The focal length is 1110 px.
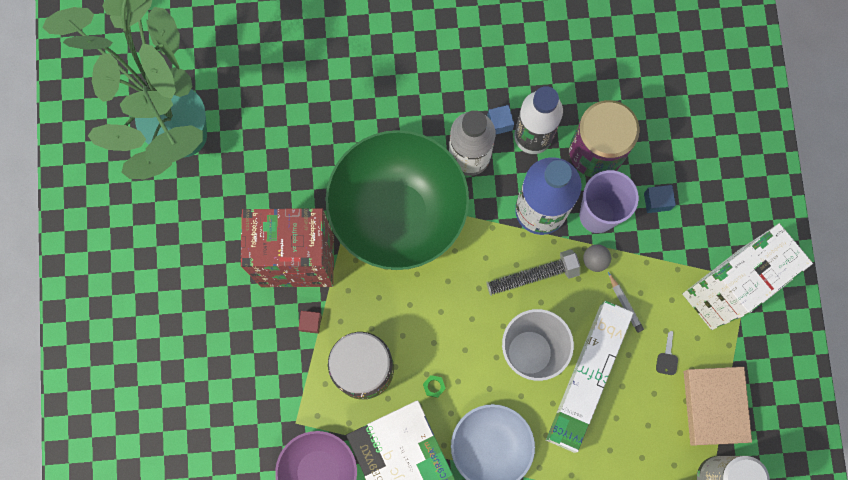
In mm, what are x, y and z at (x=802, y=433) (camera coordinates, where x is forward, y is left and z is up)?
(1406, -480, -246)

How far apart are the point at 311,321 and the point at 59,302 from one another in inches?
13.08

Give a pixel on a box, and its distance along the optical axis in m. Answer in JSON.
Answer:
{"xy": [287, 247], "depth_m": 1.283}

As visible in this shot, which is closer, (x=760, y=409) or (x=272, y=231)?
(x=272, y=231)

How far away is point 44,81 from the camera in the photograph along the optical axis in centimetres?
149.6

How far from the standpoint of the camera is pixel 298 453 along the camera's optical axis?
54.79 inches

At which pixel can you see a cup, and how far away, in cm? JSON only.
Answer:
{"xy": [607, 201], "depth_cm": 145.4}

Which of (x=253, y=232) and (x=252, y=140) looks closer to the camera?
(x=253, y=232)

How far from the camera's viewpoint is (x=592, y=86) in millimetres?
1494

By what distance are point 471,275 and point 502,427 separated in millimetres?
199

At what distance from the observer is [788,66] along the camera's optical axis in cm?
238.8

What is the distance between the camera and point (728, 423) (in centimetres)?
138.0

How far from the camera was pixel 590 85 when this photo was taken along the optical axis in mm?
1495

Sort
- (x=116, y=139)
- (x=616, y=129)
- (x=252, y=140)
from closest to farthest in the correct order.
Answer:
1. (x=116, y=139)
2. (x=616, y=129)
3. (x=252, y=140)

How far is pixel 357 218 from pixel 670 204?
40.6 cm

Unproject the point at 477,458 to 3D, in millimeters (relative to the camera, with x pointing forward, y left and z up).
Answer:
(1395, -67, -275)

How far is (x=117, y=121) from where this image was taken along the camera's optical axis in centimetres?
148.5

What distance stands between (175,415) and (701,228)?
0.723m

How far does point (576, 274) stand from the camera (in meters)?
1.425
